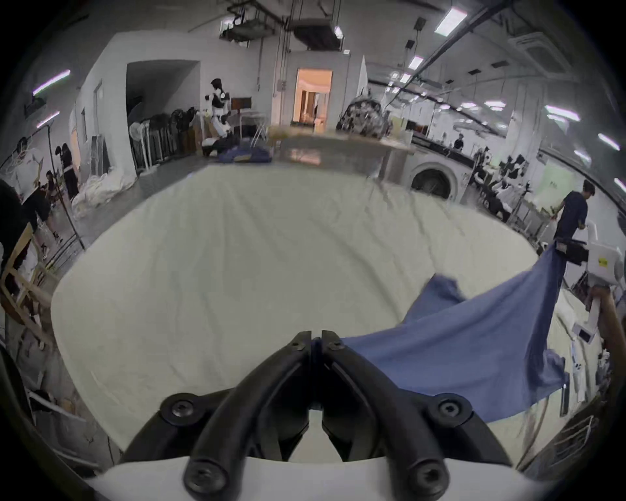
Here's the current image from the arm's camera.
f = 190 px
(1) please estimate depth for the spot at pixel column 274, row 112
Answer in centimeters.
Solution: 468.9 cm.
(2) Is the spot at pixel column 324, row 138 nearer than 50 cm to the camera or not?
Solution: Nope.
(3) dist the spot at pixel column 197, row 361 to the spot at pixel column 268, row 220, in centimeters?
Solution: 34.1 cm.
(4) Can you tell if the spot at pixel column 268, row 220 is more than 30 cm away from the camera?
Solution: Yep.
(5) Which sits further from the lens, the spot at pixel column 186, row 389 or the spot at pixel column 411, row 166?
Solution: The spot at pixel column 411, row 166.
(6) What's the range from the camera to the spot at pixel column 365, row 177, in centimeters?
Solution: 83.1 cm.
